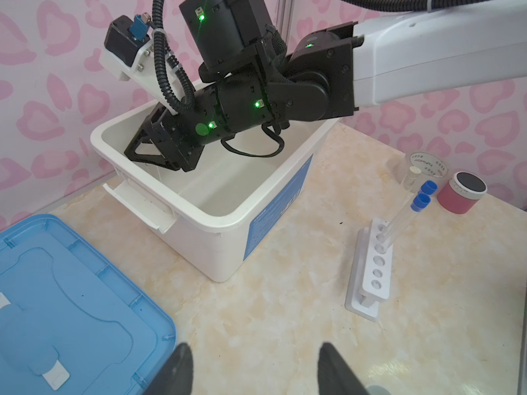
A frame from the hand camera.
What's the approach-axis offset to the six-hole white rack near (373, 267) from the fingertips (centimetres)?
24.3 cm

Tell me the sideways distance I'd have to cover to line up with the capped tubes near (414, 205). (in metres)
right by 0.205 m

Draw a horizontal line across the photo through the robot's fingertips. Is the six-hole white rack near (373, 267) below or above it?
above

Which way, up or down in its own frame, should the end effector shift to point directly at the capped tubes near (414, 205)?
down

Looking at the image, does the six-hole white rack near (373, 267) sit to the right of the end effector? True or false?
true

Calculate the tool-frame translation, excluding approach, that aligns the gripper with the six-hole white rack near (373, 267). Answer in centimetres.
right by 18.3 cm / down by 15.6 cm

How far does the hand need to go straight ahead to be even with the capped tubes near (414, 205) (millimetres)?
224 mm

